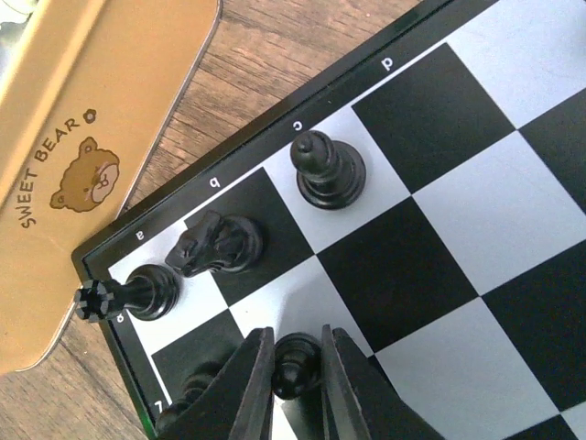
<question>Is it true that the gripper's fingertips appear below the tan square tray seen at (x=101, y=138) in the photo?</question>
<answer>Yes.</answer>
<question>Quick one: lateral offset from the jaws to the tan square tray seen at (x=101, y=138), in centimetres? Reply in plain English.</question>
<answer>6.5 centimeters to the left, more or less.</answer>
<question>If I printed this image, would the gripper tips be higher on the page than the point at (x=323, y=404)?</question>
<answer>Yes.</answer>
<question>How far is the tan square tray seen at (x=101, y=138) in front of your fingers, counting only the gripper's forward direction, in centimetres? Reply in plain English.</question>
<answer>4.5 centimeters in the pointing direction.</answer>
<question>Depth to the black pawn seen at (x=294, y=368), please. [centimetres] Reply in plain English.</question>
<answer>About 8.8 centimeters.</answer>
